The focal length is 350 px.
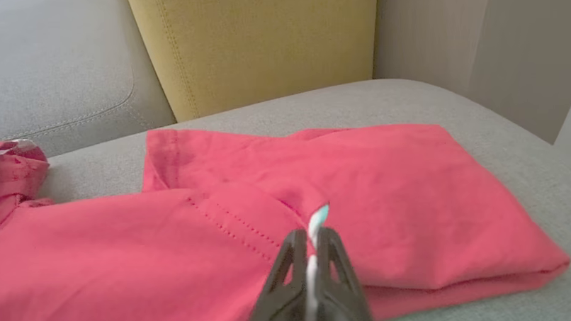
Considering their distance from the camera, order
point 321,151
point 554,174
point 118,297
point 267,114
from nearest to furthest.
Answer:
point 118,297 < point 321,151 < point 554,174 < point 267,114

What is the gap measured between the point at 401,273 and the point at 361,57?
17.25 inches

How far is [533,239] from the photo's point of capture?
6.32 inches

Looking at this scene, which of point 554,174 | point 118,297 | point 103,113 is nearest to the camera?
point 118,297

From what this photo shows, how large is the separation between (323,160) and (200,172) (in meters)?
0.068

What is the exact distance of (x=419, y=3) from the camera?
0.453 metres

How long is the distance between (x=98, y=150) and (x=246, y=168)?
7.59 inches

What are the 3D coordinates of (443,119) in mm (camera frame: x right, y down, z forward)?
(141, -37, 311)

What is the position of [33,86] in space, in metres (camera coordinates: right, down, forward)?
(-0.351, -0.102, 0.521)

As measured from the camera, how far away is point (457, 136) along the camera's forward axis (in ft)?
0.937

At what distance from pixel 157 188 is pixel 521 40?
446 mm

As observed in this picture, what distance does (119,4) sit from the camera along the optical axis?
1006mm

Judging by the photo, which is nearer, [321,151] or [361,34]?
[321,151]

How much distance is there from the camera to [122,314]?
0.133 metres

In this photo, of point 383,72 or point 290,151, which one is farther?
point 383,72

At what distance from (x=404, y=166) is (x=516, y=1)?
320mm

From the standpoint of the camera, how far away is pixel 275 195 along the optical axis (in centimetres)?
16.4

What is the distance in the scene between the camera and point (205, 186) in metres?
0.189

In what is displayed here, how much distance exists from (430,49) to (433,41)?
11 millimetres

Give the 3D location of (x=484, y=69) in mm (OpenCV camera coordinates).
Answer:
(235, -108, 416)

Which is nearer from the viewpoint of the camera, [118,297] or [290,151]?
[118,297]

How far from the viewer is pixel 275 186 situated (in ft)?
0.557

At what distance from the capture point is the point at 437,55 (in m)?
0.452
